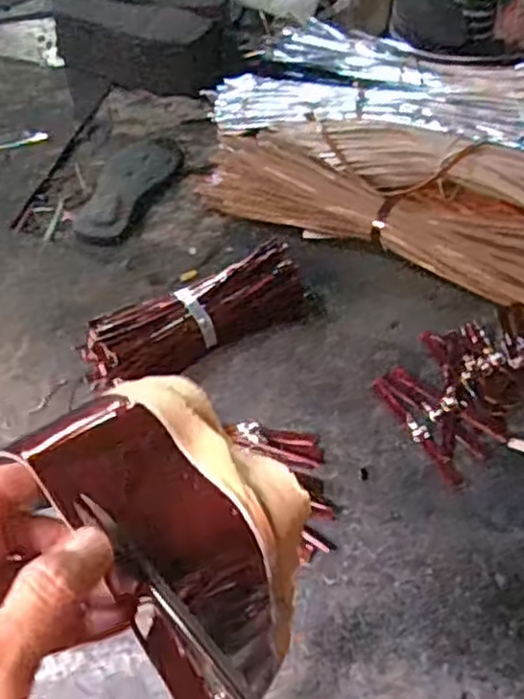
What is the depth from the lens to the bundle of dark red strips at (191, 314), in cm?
81.0
